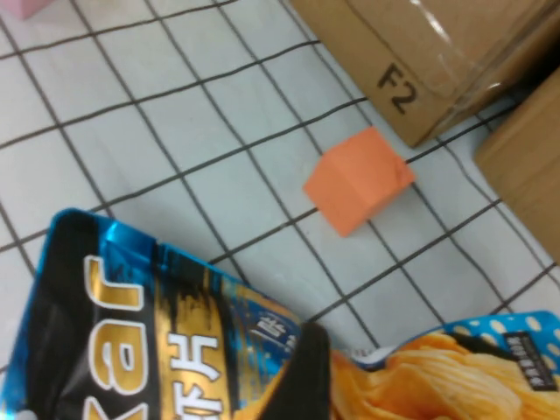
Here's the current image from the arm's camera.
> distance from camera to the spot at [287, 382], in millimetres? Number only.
90
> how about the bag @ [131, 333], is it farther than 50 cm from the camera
no
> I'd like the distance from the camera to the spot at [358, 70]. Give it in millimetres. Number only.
317
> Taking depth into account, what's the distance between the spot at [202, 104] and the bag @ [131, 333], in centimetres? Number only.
14.4
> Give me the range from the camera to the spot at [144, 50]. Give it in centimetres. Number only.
29.1
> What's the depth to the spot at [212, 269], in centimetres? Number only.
21.2
